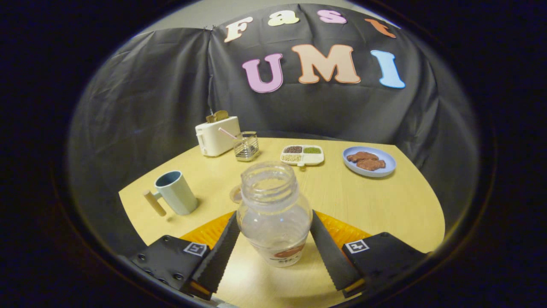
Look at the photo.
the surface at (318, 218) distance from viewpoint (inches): 4.8
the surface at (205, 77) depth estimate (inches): 34.8
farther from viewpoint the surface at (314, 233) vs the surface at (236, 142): surface at (236, 142)
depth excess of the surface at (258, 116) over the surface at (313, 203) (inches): 24.7
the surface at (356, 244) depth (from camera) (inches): 2.5
